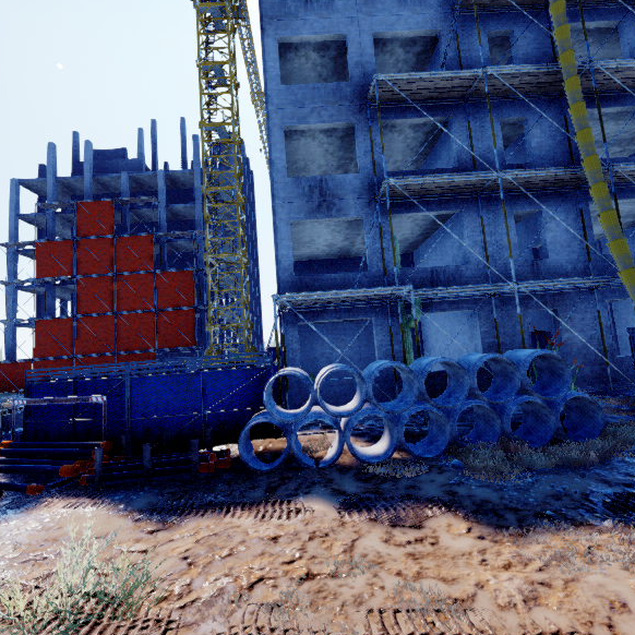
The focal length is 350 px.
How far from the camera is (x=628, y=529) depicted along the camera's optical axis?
468 centimetres

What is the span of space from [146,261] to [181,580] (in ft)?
118

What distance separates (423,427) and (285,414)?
444cm

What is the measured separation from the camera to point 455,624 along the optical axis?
3509mm

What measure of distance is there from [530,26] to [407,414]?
57.4 ft

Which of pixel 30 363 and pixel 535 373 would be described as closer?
pixel 535 373

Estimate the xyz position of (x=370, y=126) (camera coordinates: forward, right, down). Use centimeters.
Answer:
(1375, 211, -767)

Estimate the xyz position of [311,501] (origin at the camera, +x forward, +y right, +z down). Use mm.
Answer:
(6518, -114, 3370)

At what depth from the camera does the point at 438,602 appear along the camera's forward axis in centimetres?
379

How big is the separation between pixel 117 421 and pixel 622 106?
22209 mm

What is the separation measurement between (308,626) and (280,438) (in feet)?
20.1

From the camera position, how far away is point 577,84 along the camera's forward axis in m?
11.7

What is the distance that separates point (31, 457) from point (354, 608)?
10168 mm

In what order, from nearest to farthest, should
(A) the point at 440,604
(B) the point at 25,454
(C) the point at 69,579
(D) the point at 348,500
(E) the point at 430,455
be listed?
1. (A) the point at 440,604
2. (C) the point at 69,579
3. (D) the point at 348,500
4. (E) the point at 430,455
5. (B) the point at 25,454

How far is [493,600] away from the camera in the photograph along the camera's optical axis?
381 centimetres

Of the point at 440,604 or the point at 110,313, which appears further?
the point at 110,313

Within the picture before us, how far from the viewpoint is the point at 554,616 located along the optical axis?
11.5 ft

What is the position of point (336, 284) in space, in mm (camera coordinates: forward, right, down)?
(13397, 727, -1305)

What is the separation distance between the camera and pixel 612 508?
18.3ft

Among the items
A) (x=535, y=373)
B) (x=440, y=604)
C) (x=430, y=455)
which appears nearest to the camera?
(x=440, y=604)

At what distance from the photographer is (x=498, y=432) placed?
840 cm

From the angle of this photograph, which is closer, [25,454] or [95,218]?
[25,454]

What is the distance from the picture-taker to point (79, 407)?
398 inches
